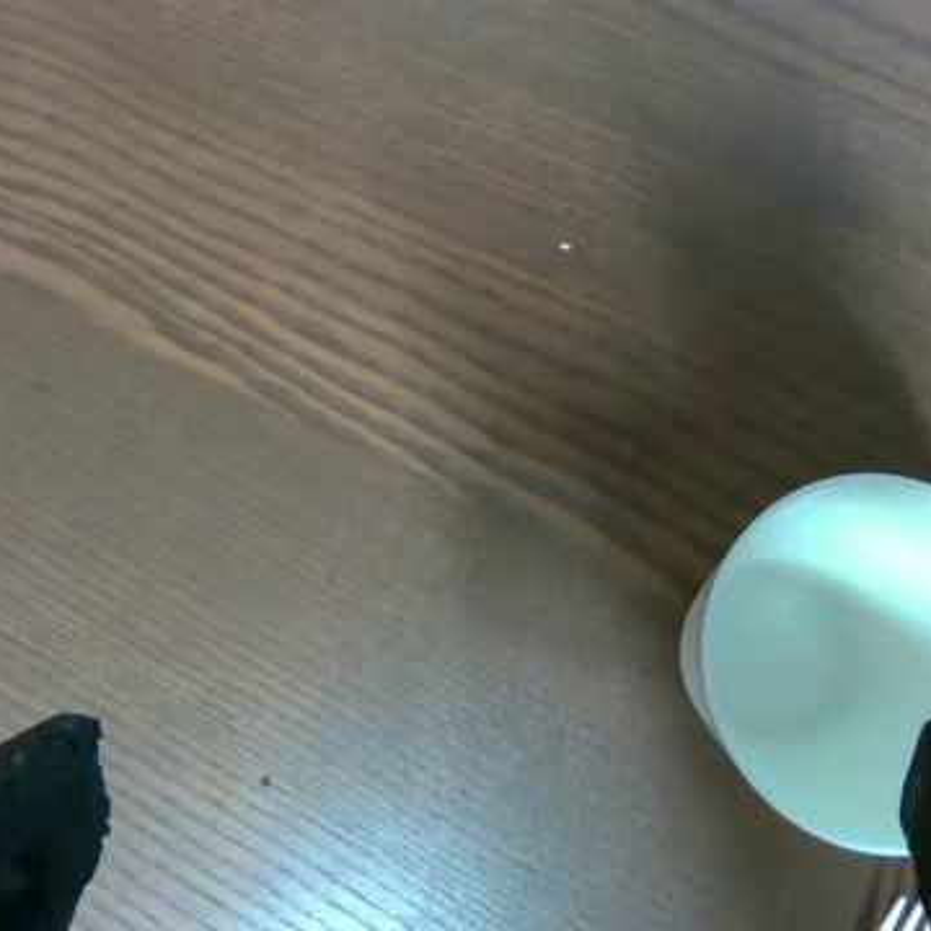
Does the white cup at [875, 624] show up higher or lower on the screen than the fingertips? Higher.
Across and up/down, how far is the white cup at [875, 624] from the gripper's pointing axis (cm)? Right 11.3 cm; down 7.8 cm.
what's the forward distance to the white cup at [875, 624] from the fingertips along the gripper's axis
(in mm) 130 mm.
